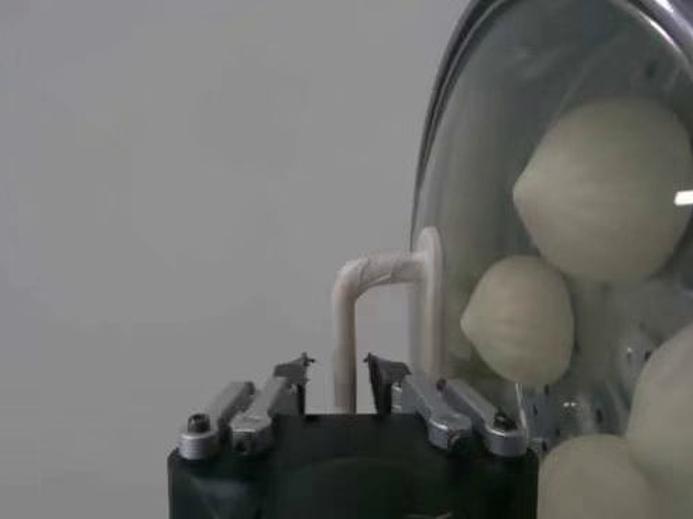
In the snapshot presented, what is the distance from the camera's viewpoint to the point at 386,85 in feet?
1.820

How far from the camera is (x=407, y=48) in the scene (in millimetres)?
556

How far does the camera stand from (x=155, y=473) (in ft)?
1.762

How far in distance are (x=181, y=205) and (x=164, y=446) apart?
289 millimetres

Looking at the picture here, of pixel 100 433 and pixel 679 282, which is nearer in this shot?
pixel 679 282

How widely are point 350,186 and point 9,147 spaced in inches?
16.09

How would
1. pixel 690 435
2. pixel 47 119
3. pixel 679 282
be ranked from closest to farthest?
pixel 690 435 < pixel 679 282 < pixel 47 119

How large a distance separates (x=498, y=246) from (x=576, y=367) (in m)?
0.082

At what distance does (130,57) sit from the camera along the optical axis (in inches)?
20.79

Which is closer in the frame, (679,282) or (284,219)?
(679,282)

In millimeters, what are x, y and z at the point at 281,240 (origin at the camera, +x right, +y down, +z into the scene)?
(-78, -23, 548)

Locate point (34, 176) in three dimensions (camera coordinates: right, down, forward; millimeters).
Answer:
(-371, -98, 523)

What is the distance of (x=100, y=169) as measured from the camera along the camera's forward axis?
1.733 feet

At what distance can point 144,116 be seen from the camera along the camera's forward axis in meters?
0.531

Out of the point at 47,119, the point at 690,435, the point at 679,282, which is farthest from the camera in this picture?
the point at 47,119

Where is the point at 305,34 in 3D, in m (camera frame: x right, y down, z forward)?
(-0.049, -0.265, 0.545)

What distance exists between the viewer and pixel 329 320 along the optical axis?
555mm

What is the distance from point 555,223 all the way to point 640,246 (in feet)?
0.103

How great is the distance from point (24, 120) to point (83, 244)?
0.163 m

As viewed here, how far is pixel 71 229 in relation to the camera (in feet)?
1.728

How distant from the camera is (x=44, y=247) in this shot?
52.5cm

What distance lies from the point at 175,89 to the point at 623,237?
1.653 feet

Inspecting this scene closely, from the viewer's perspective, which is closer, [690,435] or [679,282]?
[690,435]
